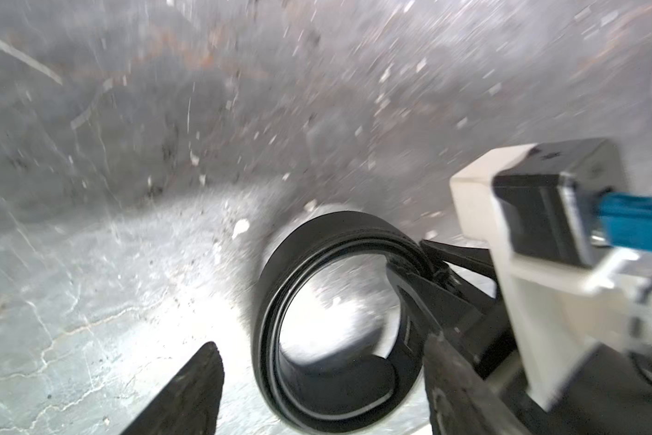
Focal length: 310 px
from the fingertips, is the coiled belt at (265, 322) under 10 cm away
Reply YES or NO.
YES

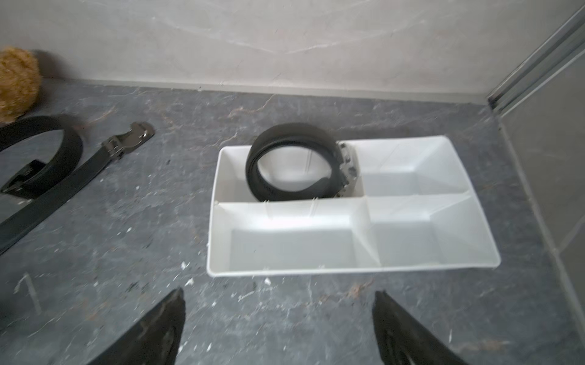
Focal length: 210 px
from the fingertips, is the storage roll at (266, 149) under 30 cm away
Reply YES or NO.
YES

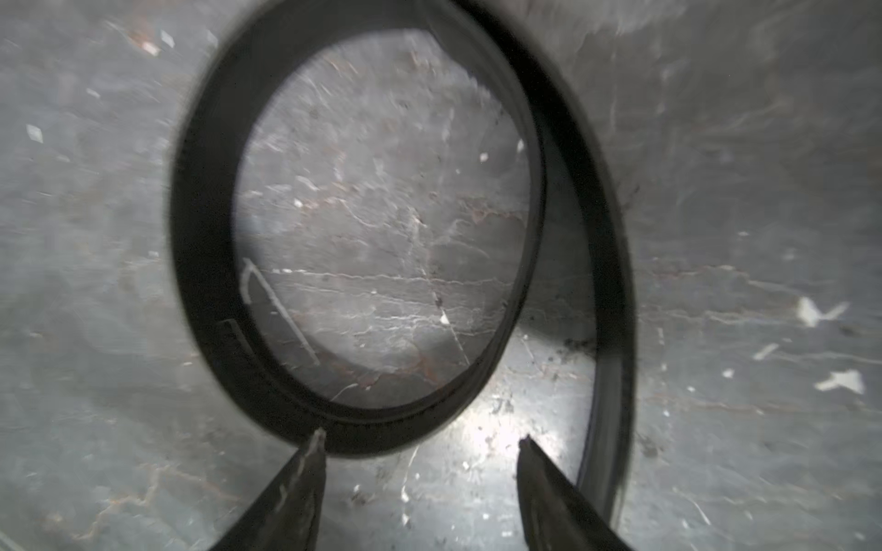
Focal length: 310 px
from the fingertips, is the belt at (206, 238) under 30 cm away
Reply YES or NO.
YES

